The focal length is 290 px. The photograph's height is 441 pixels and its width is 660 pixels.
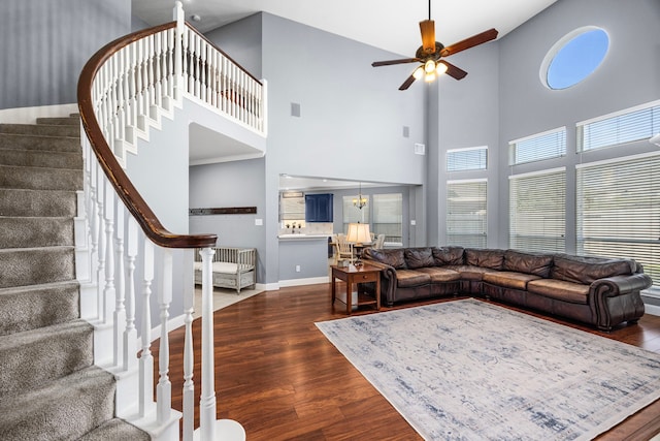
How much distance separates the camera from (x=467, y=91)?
6.24 meters

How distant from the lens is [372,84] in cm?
621

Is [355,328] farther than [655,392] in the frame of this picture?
Yes

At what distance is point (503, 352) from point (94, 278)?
337cm

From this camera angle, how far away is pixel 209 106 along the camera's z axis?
386 cm

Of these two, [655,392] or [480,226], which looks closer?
[655,392]

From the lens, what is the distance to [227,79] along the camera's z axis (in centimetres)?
428

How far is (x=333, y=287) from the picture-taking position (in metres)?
4.36

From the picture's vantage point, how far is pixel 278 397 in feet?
6.89

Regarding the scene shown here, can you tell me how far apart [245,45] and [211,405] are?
5942 millimetres

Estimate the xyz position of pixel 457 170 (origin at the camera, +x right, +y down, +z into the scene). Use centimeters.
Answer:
(283, -110, 640)

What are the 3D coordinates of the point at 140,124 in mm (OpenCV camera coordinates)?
(-1896, -961, 2883)

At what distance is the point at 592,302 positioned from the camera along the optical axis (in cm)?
343

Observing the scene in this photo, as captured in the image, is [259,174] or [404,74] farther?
[404,74]

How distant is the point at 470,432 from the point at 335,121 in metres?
5.30

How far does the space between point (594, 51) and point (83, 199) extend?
7074mm

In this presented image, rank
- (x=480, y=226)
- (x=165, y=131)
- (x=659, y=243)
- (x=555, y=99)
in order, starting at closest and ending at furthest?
(x=165, y=131) → (x=659, y=243) → (x=555, y=99) → (x=480, y=226)

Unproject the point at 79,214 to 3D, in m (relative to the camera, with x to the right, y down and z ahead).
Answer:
(-1.75, -0.04, 2.02)

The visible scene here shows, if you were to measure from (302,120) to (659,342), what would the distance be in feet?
18.7

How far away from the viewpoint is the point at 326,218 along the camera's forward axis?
10.2 meters

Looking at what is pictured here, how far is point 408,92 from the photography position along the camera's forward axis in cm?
650

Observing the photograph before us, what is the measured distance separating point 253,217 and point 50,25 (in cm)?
351

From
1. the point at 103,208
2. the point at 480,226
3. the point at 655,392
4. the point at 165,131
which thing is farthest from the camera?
the point at 480,226
